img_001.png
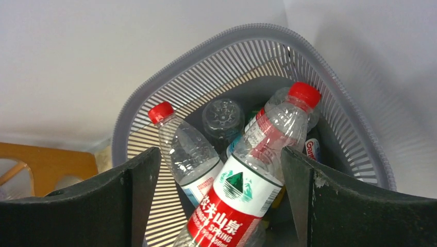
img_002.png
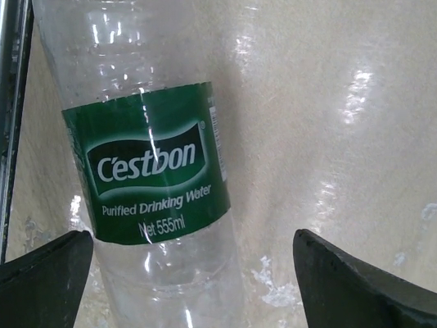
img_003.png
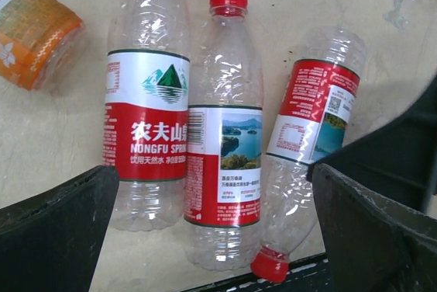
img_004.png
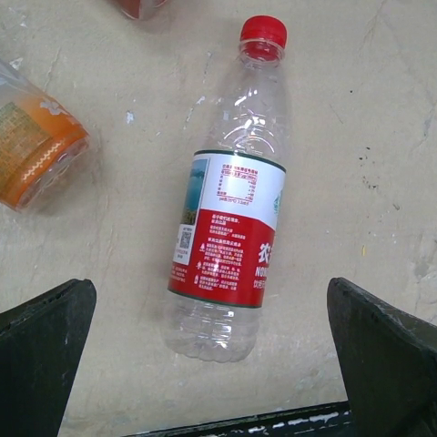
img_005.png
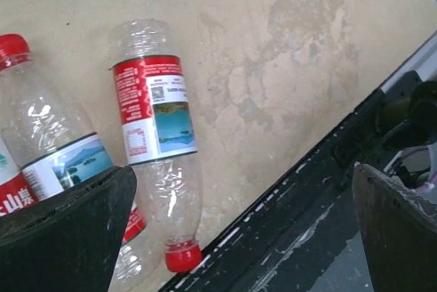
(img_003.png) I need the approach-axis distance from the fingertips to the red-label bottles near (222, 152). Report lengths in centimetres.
6.5

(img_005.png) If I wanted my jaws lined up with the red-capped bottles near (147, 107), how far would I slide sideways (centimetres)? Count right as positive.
-9.0

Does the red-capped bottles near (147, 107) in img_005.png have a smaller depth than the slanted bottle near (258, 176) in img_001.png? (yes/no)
No.

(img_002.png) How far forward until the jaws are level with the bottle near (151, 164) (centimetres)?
0.6

